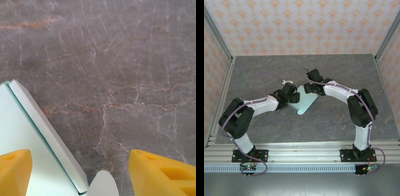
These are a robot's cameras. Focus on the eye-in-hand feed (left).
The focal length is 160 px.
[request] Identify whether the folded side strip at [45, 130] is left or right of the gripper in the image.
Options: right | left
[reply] left
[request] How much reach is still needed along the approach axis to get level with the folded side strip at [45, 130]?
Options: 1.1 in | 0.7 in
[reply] 1.1 in
